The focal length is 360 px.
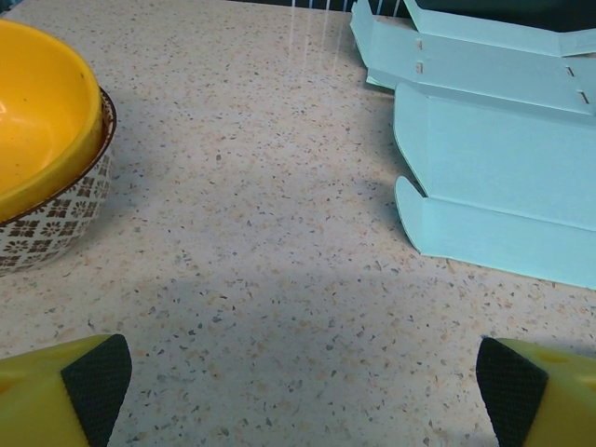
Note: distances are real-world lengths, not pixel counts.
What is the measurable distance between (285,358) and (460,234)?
122 mm

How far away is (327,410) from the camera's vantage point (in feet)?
0.49

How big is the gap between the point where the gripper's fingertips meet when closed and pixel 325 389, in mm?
71

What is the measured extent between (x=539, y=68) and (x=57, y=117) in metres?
0.40

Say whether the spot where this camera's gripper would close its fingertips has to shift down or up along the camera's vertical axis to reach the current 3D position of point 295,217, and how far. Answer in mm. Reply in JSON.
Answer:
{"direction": "up", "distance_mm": 37}

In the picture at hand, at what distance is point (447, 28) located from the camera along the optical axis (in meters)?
0.37

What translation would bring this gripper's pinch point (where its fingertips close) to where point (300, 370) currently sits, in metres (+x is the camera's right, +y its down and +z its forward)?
(0.000, 0.030, 0.064)

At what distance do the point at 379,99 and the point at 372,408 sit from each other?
0.23 meters

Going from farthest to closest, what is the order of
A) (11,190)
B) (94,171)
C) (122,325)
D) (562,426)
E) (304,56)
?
(304,56)
(122,325)
(94,171)
(11,190)
(562,426)

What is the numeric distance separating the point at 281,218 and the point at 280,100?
0.382 feet

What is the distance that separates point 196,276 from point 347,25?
312 mm

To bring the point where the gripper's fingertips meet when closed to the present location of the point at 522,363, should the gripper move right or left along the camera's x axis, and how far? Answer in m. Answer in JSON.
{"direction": "right", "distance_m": 0.046}

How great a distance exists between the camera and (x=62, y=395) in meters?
0.07

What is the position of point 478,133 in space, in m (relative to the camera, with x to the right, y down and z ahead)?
(0.128, -0.063, 0.255)

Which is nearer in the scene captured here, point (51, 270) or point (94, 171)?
point (94, 171)

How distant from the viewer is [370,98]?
0.953 feet

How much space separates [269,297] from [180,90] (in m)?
0.19

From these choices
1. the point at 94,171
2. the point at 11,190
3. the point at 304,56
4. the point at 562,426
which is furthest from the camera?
the point at 304,56

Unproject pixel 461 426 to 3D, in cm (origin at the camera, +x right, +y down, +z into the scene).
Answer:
(6.8, 8.4, 14.8)

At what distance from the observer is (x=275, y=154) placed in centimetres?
24.1

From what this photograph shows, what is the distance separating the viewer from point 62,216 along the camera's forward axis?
0.14 metres

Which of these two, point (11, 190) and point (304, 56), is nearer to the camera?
point (11, 190)

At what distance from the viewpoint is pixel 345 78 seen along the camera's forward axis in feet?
1.00

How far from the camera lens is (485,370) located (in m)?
0.09

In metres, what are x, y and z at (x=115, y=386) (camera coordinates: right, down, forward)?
(-0.044, 0.039, 0.087)

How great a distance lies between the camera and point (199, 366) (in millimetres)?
155

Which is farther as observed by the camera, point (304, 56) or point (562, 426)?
point (304, 56)
